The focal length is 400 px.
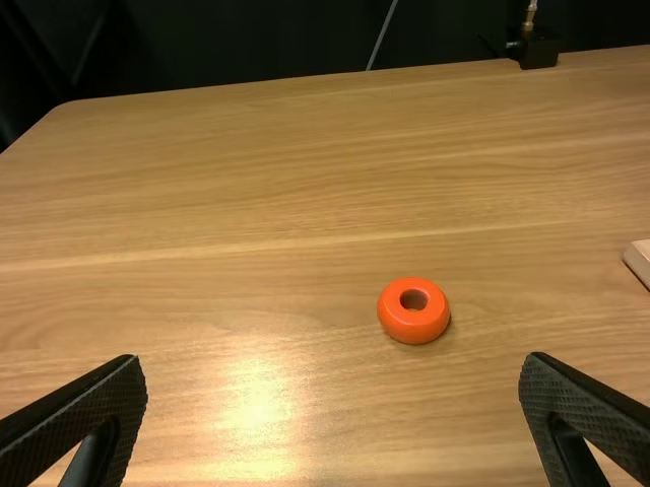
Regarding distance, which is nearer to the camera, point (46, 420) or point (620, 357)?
point (46, 420)

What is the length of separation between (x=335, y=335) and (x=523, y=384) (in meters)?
0.173

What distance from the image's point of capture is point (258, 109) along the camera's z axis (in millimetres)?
505

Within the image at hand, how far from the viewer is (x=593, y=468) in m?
0.064

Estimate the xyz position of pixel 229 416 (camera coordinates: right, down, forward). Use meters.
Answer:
(-0.054, 0.096, 0.216)

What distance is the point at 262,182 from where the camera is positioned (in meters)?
0.382

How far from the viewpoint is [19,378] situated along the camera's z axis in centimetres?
24.5

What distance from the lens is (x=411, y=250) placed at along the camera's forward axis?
0.297m

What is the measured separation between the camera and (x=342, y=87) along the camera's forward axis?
0.531m

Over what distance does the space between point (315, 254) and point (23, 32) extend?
564 mm

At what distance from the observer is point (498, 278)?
27.0 cm

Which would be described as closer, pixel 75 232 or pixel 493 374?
pixel 493 374

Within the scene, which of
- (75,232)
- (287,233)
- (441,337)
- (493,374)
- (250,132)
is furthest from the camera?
(250,132)

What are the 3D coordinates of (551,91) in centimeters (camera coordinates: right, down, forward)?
(26.8, -18.0, 47.1)

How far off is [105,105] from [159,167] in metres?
0.233

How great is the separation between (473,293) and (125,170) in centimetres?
36.8

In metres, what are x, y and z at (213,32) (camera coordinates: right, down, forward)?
(-0.172, -0.314, 0.592)

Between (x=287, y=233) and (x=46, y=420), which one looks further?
(x=287, y=233)

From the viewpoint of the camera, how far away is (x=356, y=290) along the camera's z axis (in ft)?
0.896

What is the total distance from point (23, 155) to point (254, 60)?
13.50 inches

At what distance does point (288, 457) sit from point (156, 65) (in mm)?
618

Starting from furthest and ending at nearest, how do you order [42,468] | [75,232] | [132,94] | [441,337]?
[132,94], [75,232], [441,337], [42,468]

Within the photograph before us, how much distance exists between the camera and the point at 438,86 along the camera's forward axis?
0.506 meters
